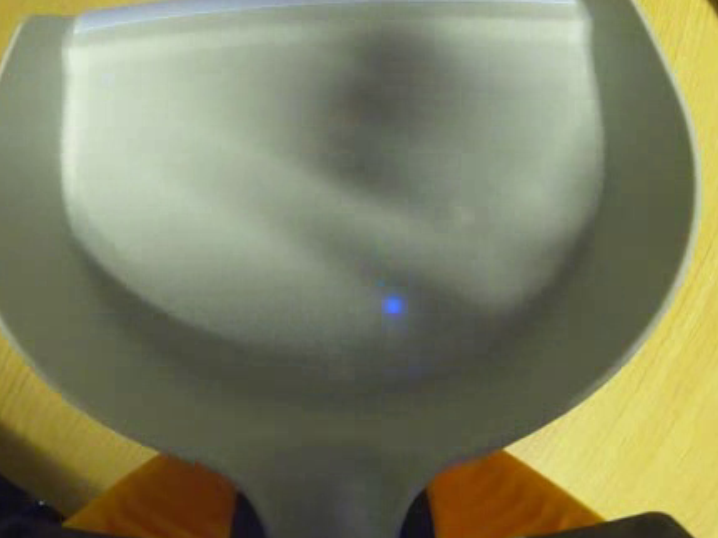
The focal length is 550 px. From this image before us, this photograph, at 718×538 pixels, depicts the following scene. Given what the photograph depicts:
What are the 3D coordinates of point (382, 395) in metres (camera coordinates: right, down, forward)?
(0.007, 0.040, 0.144)

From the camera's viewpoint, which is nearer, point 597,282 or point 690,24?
point 597,282

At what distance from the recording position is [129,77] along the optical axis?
0.152 m

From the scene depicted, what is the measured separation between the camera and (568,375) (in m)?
0.120

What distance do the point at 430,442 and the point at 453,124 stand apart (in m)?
0.103

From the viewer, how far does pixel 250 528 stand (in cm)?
9.4

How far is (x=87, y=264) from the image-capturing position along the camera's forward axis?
15.0 centimetres

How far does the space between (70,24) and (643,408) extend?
30.4cm

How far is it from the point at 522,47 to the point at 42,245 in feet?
0.539

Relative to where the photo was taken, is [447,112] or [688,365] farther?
[688,365]

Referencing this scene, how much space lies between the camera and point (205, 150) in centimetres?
15.5

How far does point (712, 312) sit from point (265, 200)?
222 millimetres

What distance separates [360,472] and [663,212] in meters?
0.102

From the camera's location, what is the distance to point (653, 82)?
127 millimetres

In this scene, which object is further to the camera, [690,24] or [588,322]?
[690,24]

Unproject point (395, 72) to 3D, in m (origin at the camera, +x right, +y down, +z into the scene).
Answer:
(0.012, -0.068, 0.153)

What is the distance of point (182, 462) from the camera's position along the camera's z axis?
117mm

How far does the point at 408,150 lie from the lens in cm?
15.6

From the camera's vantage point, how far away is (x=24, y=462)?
0.677 feet

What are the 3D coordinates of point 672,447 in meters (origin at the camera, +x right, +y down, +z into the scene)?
(0.159, 0.111, 0.227)

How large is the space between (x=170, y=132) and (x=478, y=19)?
0.107 meters
